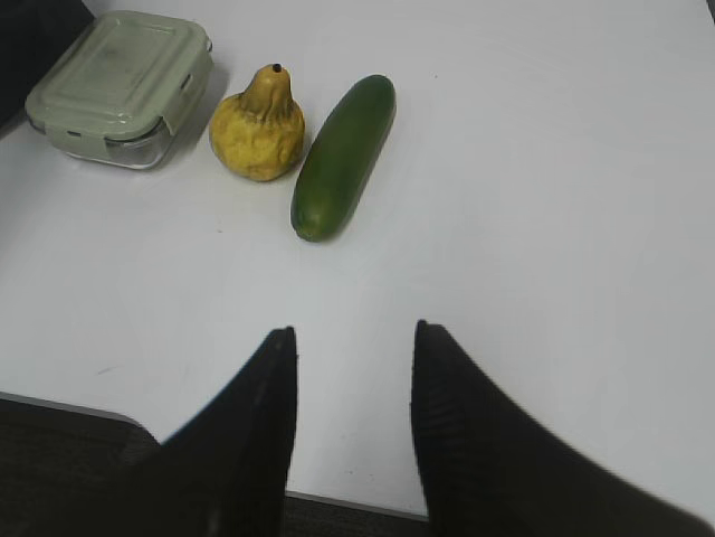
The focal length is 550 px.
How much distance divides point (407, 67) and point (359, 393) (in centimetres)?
32.1

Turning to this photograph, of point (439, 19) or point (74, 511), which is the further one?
point (439, 19)

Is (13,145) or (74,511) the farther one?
(13,145)

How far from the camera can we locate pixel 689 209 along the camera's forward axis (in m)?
0.44

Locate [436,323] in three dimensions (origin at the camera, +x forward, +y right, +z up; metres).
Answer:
(0.371, 0.052, -0.051)

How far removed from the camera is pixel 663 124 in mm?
493

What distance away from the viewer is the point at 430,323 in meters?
0.37

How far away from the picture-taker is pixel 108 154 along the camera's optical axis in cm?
40.0

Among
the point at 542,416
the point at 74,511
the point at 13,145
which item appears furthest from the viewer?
the point at 13,145

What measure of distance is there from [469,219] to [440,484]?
34.4 centimetres

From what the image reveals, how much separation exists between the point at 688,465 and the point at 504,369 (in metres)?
0.12

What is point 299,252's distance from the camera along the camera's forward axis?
0.40m

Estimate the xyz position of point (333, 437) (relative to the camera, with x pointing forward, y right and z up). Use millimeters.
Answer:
(329, -16, -113)

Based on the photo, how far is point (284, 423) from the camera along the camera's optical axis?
9.9 cm

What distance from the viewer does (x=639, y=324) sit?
0.38 meters

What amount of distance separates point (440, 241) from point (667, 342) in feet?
0.55

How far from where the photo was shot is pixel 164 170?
0.44m

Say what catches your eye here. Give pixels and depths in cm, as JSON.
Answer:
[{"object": "pear", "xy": [258, 125], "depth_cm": 39.4}, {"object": "lunch box", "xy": [121, 88], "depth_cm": 40.3}, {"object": "cucumber", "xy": [343, 154], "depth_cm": 40.6}]
